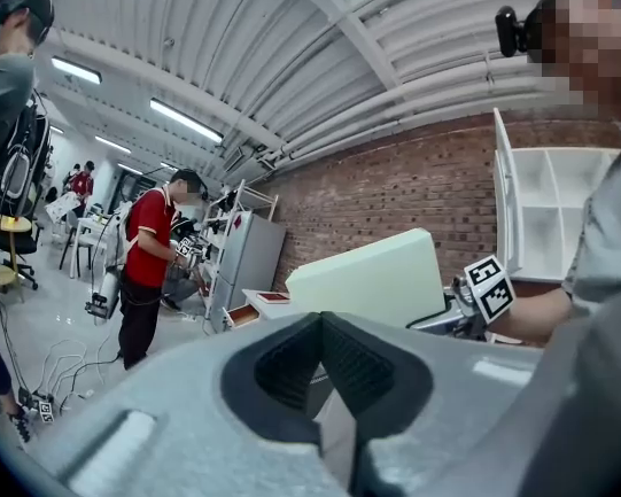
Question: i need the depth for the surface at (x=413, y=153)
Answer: 46.5 inches

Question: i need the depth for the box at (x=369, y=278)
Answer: 10.0 inches

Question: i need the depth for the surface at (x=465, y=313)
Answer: 8.3 inches

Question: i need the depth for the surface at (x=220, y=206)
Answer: 103.8 inches

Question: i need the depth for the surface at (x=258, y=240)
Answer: 77.5 inches

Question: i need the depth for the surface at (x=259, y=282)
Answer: 81.1 inches

